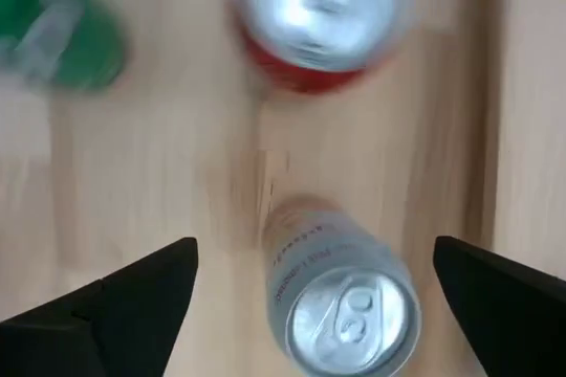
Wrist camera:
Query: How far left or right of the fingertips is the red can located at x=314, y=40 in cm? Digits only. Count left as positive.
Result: 0.2
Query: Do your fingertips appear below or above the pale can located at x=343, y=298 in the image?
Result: above
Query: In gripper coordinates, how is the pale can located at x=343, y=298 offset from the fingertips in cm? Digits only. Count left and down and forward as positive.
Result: (-0.9, 2.5, 0.7)
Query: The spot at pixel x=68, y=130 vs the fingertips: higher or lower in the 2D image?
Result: higher
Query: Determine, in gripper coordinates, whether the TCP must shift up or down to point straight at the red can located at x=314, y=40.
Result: up
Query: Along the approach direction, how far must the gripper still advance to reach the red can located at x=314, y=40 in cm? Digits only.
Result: 2.3
